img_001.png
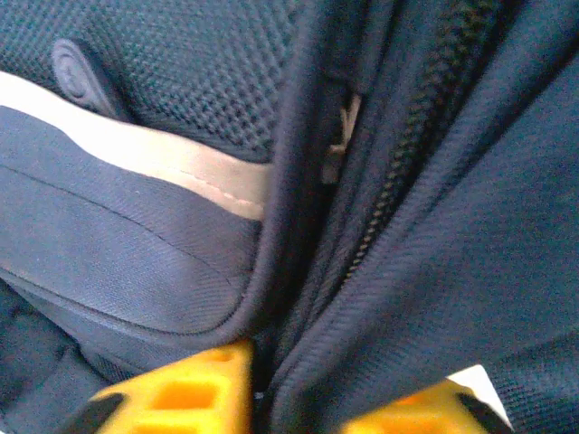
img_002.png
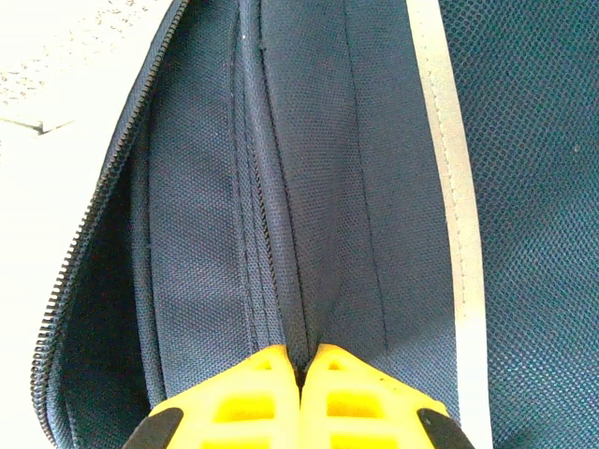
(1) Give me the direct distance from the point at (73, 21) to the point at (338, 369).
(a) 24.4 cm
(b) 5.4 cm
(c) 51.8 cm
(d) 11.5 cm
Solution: (c) 51.8 cm
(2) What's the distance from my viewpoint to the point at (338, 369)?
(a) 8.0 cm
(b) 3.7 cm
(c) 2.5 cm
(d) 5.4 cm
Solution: (a) 8.0 cm
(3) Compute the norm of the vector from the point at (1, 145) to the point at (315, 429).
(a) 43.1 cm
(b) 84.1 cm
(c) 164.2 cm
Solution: (b) 84.1 cm
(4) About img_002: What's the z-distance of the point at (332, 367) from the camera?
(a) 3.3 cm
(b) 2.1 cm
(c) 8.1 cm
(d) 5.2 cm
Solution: (c) 8.1 cm
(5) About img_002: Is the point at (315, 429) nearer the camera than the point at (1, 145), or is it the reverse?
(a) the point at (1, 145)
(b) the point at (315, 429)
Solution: (b) the point at (315, 429)
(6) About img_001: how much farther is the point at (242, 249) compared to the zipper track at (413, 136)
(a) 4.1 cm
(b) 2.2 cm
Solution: (b) 2.2 cm
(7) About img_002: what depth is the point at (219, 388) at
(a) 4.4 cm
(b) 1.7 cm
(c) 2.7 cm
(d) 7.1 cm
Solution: (d) 7.1 cm
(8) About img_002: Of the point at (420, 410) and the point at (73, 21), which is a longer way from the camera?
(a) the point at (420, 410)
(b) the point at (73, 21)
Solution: (b) the point at (73, 21)
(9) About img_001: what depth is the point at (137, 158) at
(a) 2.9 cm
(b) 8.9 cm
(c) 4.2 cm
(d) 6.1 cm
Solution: (b) 8.9 cm
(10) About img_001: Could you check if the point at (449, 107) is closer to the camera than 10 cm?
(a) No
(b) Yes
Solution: (b) Yes
